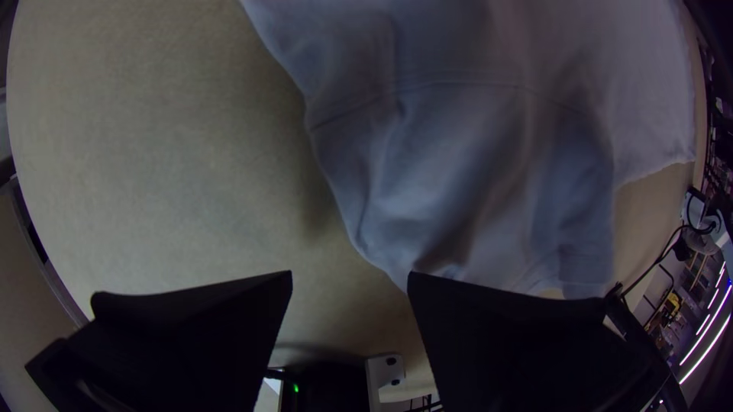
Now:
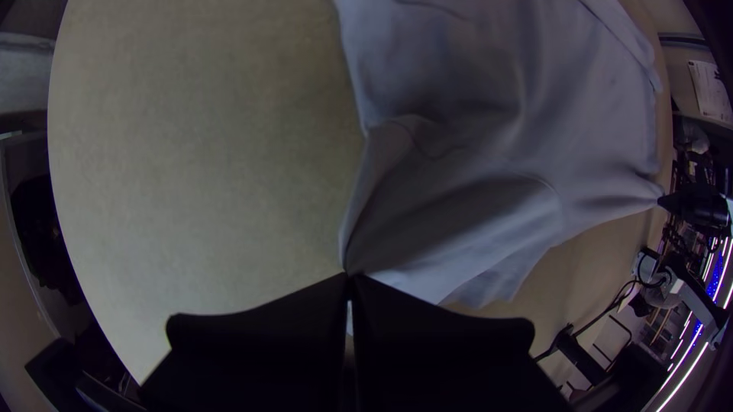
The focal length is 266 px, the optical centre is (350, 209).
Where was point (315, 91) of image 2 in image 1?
[188, 30]
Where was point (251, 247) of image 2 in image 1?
[172, 237]
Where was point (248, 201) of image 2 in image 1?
[152, 185]
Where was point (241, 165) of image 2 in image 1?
[136, 145]
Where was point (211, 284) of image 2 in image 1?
[156, 283]
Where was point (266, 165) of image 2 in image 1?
[156, 137]
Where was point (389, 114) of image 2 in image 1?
[283, 19]
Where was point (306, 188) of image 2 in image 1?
[202, 152]
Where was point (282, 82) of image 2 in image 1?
[153, 38]
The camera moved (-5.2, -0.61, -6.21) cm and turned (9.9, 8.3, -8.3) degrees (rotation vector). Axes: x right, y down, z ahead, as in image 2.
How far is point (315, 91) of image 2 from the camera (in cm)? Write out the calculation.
In image 1: (188, 30)
Lens distortion: too large to triangulate
Depth ≈ 14.5 cm
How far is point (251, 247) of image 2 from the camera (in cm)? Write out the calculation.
In image 1: (172, 237)
Lens distortion: too large to triangulate
Depth ≈ 16.4 cm
